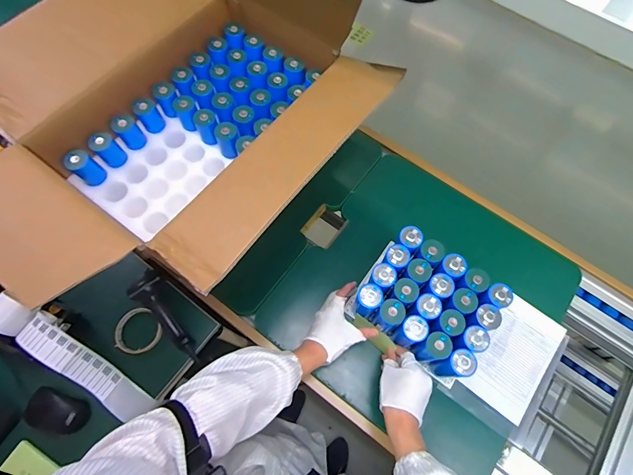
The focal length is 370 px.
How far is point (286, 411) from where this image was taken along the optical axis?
1379mm

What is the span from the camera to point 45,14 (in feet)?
2.035

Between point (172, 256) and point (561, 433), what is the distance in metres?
1.225

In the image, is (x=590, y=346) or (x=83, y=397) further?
(x=590, y=346)

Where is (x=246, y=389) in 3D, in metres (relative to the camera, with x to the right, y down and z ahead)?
(-0.088, 0.197, 0.486)

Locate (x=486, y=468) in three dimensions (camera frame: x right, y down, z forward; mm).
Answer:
(293, 396, 624)

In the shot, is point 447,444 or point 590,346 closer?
point 447,444

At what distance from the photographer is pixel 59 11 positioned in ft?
2.053

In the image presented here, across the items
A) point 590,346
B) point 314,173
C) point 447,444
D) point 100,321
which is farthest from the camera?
point 590,346

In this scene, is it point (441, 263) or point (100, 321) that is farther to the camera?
point (100, 321)

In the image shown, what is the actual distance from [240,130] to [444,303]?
0.471 m

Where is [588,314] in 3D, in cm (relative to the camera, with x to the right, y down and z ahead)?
(69.5, 19.7, 89.7)

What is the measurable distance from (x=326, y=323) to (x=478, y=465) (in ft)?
1.197

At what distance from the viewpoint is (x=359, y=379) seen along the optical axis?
68.4cm

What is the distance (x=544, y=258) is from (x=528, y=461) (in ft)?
3.050

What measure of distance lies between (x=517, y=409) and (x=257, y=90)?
2.505ft

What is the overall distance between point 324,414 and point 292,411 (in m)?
0.166

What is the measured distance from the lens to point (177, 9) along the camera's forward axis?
2.292ft

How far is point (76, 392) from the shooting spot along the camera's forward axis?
72.3cm

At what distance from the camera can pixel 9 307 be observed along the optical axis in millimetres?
729

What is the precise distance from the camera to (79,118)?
67.2 cm

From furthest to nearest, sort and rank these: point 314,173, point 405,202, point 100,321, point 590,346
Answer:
1. point 590,346
2. point 405,202
3. point 100,321
4. point 314,173

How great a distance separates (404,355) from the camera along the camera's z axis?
0.604 meters
